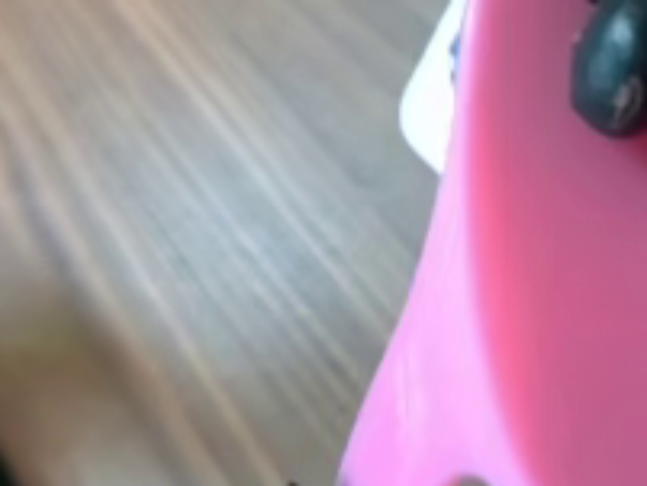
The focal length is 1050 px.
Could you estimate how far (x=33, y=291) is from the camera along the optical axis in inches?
18.16

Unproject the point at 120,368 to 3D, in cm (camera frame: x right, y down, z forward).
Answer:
(-8.0, 4.9, 42.1)

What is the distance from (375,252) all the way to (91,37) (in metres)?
0.17

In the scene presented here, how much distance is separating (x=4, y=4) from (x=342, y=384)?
0.25 meters

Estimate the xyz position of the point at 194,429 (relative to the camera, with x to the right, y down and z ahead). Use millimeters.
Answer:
(-47, 68, 391)

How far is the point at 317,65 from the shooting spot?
0.34m

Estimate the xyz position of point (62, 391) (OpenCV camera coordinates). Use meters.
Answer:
(-0.110, 0.062, 0.450)

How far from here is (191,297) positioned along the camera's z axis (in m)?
0.39

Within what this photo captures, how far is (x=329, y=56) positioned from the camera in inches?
13.31

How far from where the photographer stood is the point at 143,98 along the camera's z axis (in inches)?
15.94

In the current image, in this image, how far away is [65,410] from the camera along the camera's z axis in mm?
448

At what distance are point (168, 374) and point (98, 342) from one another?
0.05 m

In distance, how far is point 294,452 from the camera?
1.170 feet

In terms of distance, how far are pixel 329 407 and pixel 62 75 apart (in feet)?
0.63

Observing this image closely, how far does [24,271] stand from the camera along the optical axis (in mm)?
467

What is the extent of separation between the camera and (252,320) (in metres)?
0.37
